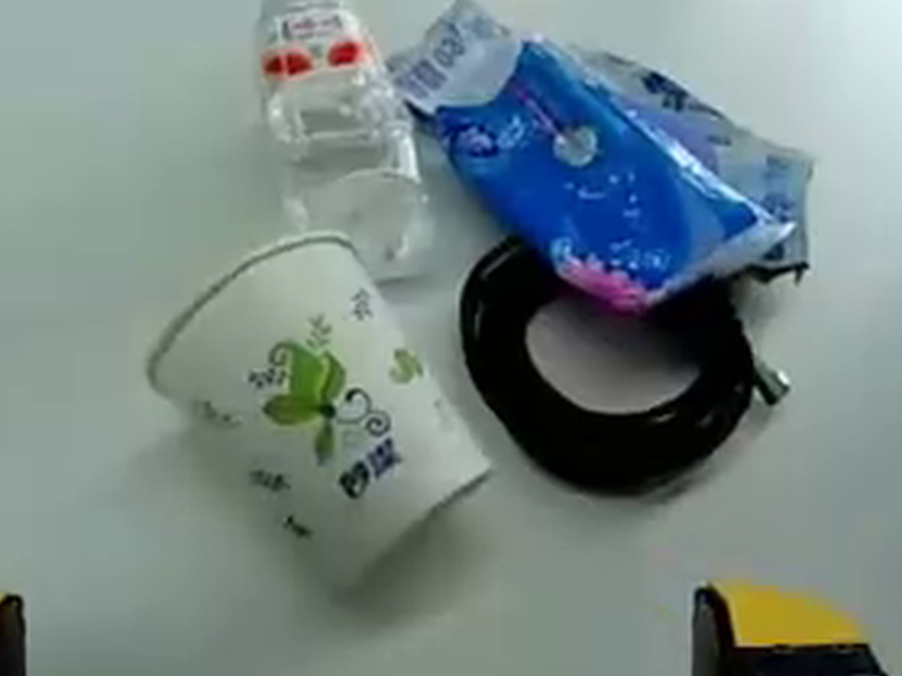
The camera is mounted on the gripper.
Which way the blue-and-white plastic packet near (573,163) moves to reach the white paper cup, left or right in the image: left.
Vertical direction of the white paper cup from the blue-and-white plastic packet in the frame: down
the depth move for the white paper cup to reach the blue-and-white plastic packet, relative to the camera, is farther
